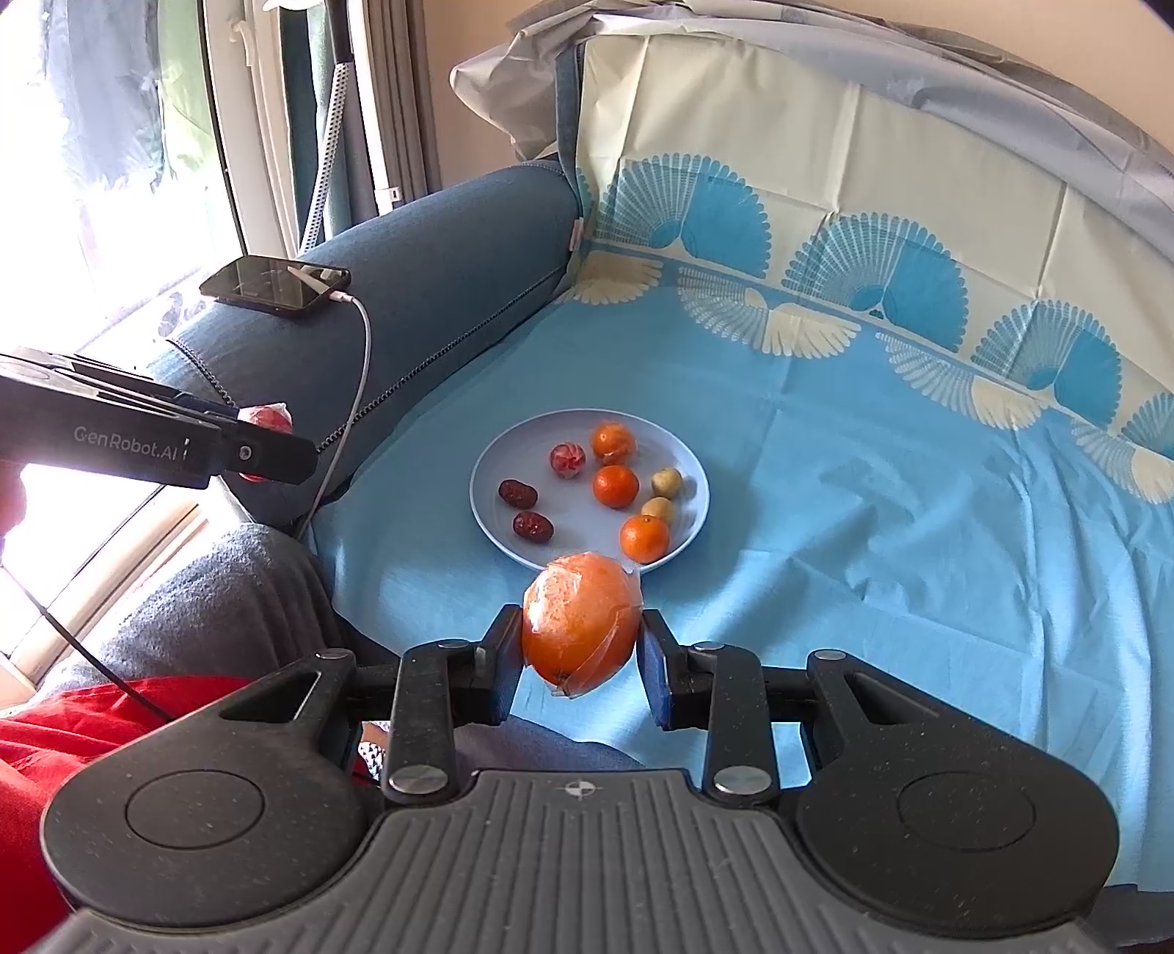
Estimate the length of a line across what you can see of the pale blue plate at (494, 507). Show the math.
Physical size ≈ 20.5 cm
Edge pixels: (468, 494), (707, 481)
Size in the image = sqrt((707 - 468)^2 + (494 - 481)^2) = 239 px
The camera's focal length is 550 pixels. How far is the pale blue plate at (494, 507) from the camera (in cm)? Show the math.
Depth = focal length * physical size / size in the image = 550 * 20.5 / 239 = 47.2 cm
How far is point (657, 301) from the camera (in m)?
0.748
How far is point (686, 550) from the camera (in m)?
0.440
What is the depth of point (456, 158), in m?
1.051
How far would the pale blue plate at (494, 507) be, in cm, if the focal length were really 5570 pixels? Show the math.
Depth = focal length * physical size / size in the image = 5570 * 20.5 / 239 = 477.8 cm
